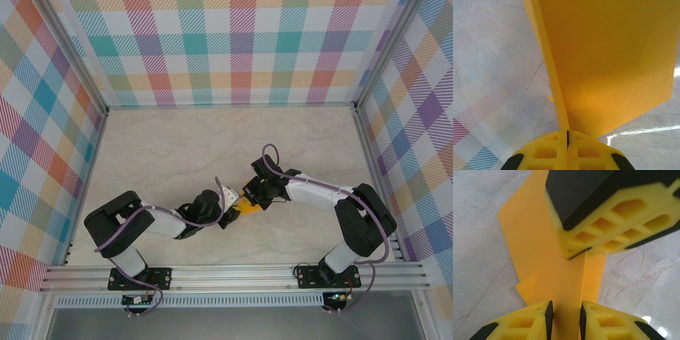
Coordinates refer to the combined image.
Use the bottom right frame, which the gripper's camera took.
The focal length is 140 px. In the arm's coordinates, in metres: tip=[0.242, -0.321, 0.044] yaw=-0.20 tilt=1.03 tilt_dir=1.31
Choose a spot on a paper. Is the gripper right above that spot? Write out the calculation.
Paper: pixel (534, 241)
Spot straight below the gripper: (565, 308)
Offset right in the image: about -0.026 m
Offset up in the image: about 0.059 m
Image right, in the arm's axes = (cos(yaw), sin(yaw)) = (cos(-0.20), sin(-0.20)) = (0.980, -0.199)
Image up, in the arm's axes = (-sin(yaw), cos(yaw)) = (0.199, 0.980)
Move = offset right * image right + offset up * image up = -0.026 * (0.980, -0.199) + 0.059 * (0.199, 0.980) = (-0.014, 0.063) m
New position = tip + move = (0.242, -0.321) + (-0.014, 0.063) = (0.228, -0.258) m
Distance to move = sqrt((-0.014)^2 + 0.063^2) = 0.065 m
Lined up (within 0.02 m)? 0.065 >= 0.02, so no
